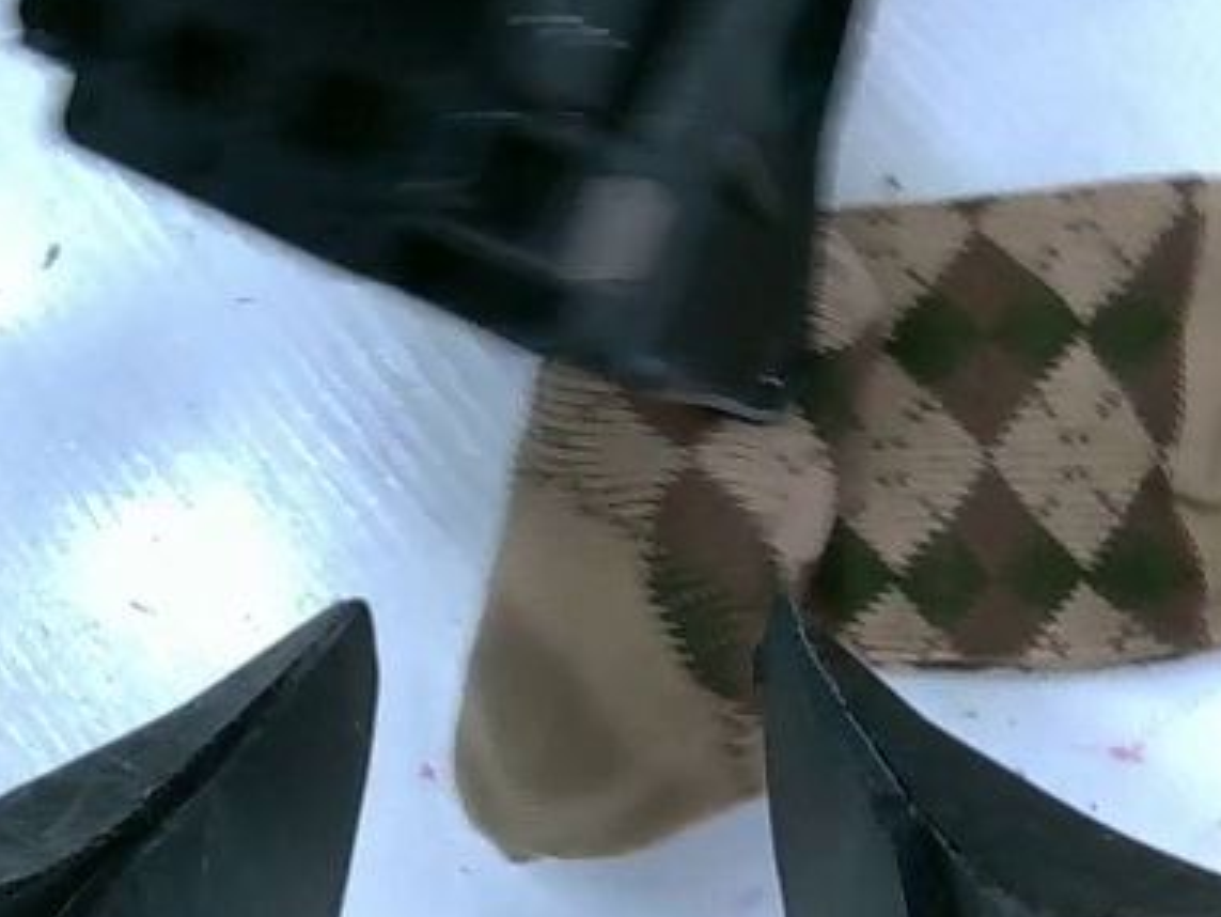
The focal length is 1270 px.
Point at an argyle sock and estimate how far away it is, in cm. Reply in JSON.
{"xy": [1107, 428], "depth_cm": 20.0}
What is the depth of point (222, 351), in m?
0.21
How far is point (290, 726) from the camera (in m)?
0.11
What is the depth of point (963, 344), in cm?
20.2
